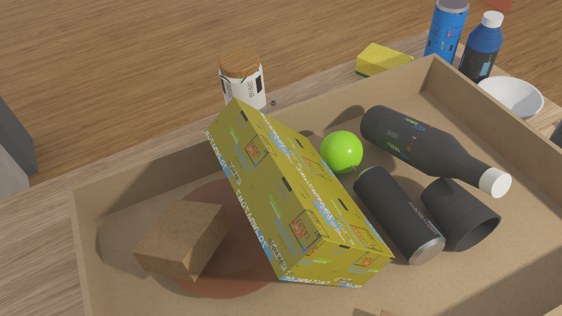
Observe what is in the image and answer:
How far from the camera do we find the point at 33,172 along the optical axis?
162.3 cm

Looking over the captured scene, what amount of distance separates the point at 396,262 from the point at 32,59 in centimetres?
232.2

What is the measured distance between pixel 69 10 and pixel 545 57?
2.662 meters

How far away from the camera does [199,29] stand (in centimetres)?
227.7

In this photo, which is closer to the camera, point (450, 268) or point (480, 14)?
point (450, 268)

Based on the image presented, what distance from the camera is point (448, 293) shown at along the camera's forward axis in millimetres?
485

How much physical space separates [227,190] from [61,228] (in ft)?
0.804

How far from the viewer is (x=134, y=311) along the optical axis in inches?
19.47

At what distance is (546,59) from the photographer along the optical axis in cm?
190.8

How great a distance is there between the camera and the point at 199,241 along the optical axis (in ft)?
1.543

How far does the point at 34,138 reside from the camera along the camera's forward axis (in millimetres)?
1771

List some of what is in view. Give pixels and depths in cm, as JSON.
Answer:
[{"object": "box", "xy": [295, 201], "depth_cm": 39.5}, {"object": "jar", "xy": [243, 78], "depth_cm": 59.4}, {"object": "bowl", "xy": [514, 94], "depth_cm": 69.1}, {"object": "bottle", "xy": [482, 47], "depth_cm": 66.6}]

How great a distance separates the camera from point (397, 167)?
617 mm

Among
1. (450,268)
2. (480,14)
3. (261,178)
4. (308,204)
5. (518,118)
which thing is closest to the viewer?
(308,204)

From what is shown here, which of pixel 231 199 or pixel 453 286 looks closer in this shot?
pixel 453 286

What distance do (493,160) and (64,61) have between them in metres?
2.183

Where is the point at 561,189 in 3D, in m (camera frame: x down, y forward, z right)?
(0.041, 0.541, 0.373)

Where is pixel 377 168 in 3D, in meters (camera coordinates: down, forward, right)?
(0.015, 0.550, 0.131)
